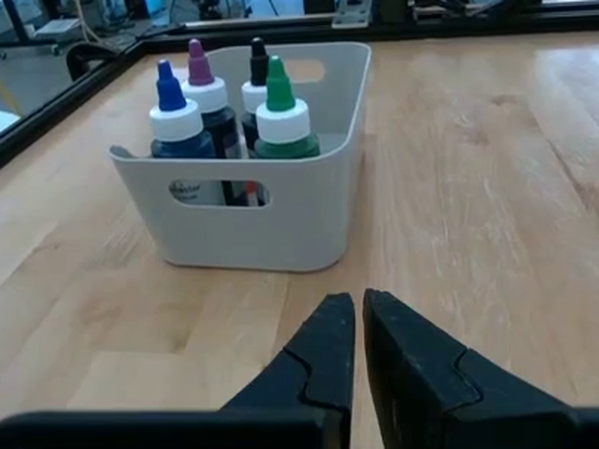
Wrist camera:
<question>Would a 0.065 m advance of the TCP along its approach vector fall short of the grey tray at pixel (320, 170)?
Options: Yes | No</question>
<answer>Yes</answer>
